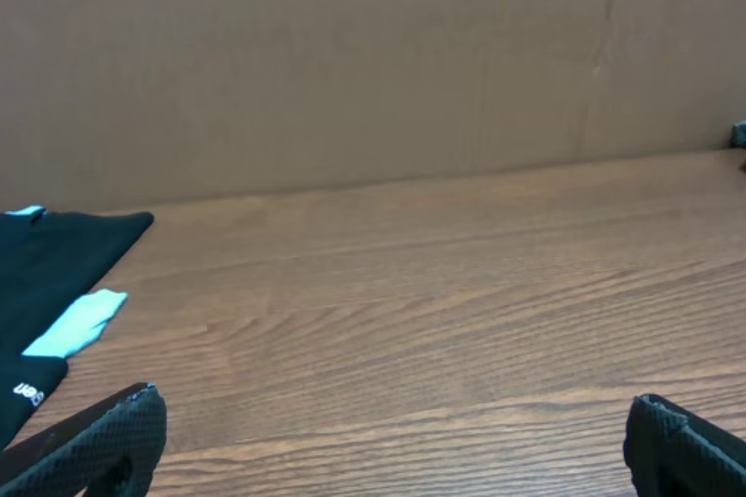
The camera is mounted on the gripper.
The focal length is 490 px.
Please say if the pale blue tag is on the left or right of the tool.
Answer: The side of the gripper that the pale blue tag is on is the left.
